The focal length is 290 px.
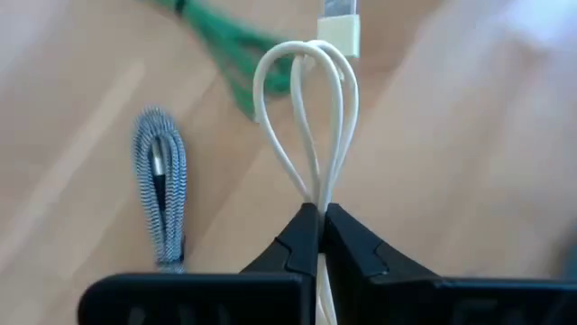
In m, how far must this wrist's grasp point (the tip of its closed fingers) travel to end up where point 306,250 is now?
0.042

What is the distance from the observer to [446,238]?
210 millimetres

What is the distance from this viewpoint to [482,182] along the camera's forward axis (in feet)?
0.707

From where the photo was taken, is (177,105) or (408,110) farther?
(408,110)

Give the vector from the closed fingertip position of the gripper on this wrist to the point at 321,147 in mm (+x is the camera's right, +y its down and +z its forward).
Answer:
(10, -31, 87)

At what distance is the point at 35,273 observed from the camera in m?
0.168

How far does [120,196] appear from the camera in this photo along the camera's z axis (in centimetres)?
17.6

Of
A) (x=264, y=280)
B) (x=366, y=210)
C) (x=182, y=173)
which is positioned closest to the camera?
(x=264, y=280)

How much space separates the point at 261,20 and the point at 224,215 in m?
0.130

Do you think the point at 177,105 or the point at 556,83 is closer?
the point at 177,105

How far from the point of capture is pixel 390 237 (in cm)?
20.3

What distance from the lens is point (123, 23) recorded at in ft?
0.587

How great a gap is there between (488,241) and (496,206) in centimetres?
2.7

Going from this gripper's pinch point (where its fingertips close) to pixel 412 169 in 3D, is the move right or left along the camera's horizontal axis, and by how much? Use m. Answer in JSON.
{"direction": "right", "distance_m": 0.076}

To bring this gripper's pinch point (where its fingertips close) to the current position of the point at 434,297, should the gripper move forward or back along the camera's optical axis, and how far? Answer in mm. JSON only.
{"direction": "back", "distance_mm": 74}

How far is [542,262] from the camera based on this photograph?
0.221m

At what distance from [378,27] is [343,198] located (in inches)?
4.87

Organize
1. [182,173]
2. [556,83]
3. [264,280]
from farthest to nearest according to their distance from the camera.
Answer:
[556,83] > [182,173] > [264,280]

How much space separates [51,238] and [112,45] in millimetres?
121

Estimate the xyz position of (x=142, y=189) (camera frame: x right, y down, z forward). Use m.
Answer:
(-0.089, 0.014, 0.173)

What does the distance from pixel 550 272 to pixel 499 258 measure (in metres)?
0.045

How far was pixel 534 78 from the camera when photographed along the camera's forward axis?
0.739 feet

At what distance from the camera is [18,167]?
0.168 metres

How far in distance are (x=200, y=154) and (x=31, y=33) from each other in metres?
0.120

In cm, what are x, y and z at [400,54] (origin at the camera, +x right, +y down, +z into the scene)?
(7.8, -7.9, 20.8)

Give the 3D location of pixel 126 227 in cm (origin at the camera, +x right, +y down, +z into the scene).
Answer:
(-10.0, 3.7, 17.6)

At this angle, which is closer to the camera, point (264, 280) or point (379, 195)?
point (264, 280)
